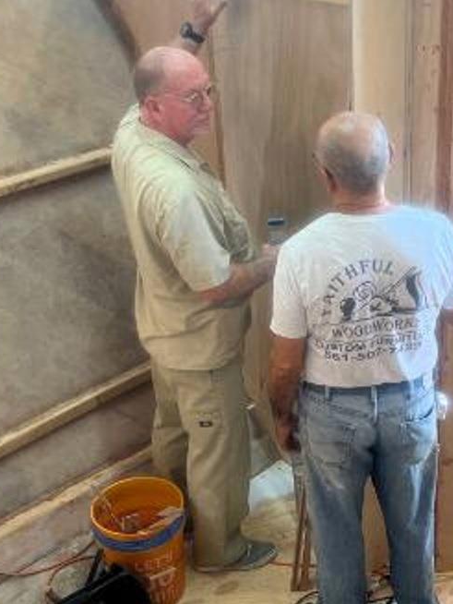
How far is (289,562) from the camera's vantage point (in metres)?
3.04

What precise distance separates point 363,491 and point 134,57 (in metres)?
2.24

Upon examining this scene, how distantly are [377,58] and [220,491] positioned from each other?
156cm

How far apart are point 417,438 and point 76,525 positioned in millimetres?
1519

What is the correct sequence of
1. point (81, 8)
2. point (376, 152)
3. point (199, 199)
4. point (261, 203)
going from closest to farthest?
point (376, 152), point (199, 199), point (261, 203), point (81, 8)

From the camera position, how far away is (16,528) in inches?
119

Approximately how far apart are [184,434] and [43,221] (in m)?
1.00

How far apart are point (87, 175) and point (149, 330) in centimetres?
96

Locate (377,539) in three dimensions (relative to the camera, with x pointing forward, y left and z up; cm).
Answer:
(288, -54, -85)

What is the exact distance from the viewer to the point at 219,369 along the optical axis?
2.79 m

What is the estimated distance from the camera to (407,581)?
2.50 m

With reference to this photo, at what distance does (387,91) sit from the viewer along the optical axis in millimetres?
2249

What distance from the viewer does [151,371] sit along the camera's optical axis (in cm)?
334

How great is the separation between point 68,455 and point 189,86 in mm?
1516

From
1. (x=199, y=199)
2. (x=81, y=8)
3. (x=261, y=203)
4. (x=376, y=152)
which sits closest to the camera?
(x=376, y=152)

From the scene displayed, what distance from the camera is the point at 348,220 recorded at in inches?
80.6

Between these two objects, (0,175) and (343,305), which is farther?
(0,175)

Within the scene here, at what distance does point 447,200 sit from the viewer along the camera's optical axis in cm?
235

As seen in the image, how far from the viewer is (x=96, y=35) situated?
3.70 m

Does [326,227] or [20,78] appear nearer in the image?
[326,227]

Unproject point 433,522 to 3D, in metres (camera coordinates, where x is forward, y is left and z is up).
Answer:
(2.60, -0.67, -0.71)

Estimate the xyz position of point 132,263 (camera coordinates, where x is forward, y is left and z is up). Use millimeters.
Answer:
(3509, 390, 157)

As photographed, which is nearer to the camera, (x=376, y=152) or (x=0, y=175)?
(x=376, y=152)
